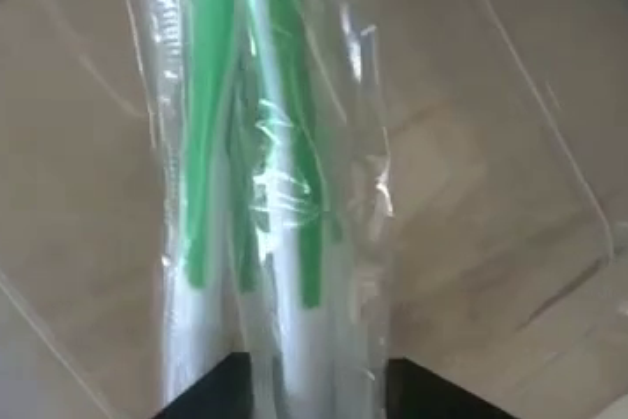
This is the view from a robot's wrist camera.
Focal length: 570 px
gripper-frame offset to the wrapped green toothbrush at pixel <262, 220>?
Left 0.4 inches; up 1.1 inches; forward 0.5 inches.
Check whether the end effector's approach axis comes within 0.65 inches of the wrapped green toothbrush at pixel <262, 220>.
No.
